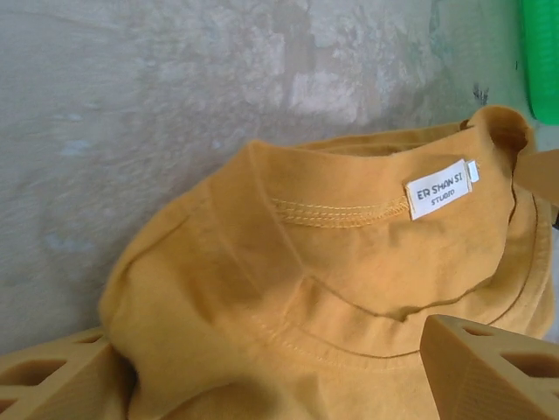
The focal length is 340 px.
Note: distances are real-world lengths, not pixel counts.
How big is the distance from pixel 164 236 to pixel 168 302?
1.8 centimetres

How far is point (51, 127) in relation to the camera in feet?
0.28

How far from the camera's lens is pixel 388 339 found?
0.14 m

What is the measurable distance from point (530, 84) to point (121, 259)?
1.316ft

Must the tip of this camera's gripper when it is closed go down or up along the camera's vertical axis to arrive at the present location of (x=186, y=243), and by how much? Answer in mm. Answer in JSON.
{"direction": "up", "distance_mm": 25}

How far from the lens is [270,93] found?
0.13m

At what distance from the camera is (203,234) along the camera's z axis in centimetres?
9.4

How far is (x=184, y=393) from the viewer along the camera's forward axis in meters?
0.08

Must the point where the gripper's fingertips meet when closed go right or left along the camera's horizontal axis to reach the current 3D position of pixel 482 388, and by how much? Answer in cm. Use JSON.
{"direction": "right", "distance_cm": 4.1}

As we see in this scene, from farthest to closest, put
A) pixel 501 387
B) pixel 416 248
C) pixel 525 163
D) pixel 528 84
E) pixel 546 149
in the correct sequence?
pixel 546 149
pixel 528 84
pixel 525 163
pixel 416 248
pixel 501 387

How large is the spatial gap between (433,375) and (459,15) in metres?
0.25

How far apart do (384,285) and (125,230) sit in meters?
0.10

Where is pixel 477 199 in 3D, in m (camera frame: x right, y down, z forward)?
(0.103, -0.004, 0.173)

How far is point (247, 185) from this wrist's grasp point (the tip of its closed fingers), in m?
0.04

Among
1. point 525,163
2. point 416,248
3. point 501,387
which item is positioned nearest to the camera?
point 501,387

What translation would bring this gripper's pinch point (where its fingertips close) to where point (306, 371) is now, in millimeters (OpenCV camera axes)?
(9, 19, 17)

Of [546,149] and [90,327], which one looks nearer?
[90,327]

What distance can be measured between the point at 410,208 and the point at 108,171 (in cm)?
11.7

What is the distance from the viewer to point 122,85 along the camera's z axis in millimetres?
95

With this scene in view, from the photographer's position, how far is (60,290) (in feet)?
0.28

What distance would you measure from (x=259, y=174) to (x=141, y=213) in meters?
0.04

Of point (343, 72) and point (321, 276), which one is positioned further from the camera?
point (343, 72)

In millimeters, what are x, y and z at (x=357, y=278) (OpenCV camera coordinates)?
(31, 27, 128)

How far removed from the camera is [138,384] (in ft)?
0.29

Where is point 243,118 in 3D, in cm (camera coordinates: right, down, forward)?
(-1.2, -3.2, 12.1)

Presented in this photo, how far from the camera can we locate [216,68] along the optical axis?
0.11 meters

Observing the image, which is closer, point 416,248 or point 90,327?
point 90,327
